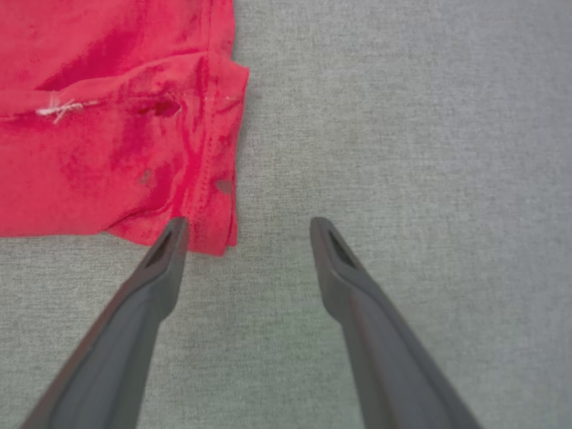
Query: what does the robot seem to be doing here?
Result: probably picking up or folding fabric
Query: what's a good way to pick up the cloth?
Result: pinch a raised fold gently
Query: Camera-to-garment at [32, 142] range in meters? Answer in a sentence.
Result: The range from the camera to the garment at [32, 142] is 0.122 m.
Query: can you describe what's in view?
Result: a piece of red fabric with a stitched edge lies in the upper left, with a few dark spots and a pale frayed bit on it. it rests on a plain grey woven-looking surface. two dark gripper fingers reach in from the bottom, with the left one's tip overlapping the fabric's lower edge in view.
